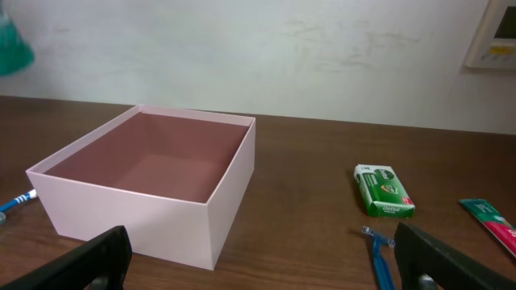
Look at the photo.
The left/right displacement of the green packet located at x=388, y=200 relative to the tool tip is 17 cm to the right.
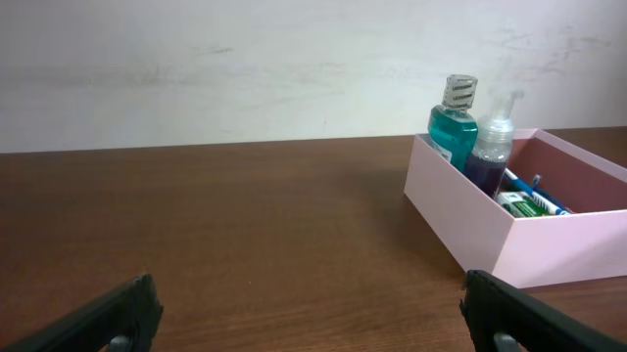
The left/right displacement of the container located at x=564, y=248 relative to the tool tip is 23 cm to the right.
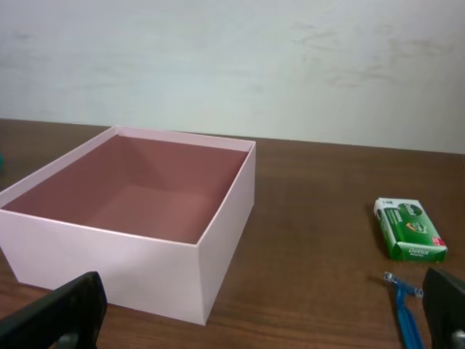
The left/right displacement of the green packet located at x=415, y=241 relative to the tool tip is 17 cm to the right.
